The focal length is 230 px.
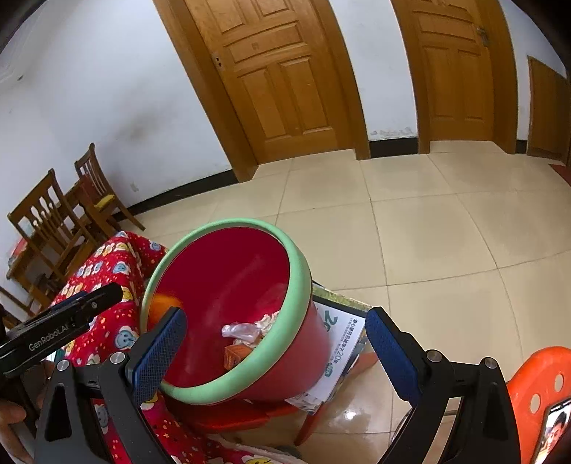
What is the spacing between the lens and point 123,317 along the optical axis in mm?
206

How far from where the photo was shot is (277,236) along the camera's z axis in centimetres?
25.8

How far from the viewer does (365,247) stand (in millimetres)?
889

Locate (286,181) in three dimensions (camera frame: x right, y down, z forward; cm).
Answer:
(0.7, -33.3, 147.6)

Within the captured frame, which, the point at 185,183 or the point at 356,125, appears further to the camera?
the point at 185,183

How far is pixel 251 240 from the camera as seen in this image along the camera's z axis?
315 mm

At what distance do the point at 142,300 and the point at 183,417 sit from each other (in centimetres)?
17.7

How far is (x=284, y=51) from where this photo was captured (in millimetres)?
1158

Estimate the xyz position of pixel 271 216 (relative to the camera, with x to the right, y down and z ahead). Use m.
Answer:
(-0.080, -0.088, 1.254)

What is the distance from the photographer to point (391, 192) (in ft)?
3.581

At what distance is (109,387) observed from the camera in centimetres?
4.2

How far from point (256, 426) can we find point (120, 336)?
218 millimetres

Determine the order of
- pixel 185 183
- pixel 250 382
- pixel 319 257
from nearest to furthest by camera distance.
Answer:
pixel 250 382
pixel 319 257
pixel 185 183

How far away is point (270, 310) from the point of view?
42.2 cm

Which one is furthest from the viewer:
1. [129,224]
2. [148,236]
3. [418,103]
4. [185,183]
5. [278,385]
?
[129,224]

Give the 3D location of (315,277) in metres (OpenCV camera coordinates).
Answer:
(0.117, 0.176, 0.857)

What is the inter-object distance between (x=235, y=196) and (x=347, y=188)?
77.4 centimetres

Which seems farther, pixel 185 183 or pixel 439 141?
pixel 185 183

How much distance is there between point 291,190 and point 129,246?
43.12 inches

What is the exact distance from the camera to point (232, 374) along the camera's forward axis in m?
0.149

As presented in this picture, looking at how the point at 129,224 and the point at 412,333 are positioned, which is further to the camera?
the point at 129,224

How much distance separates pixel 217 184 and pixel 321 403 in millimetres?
1698

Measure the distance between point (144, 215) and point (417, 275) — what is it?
2.295m
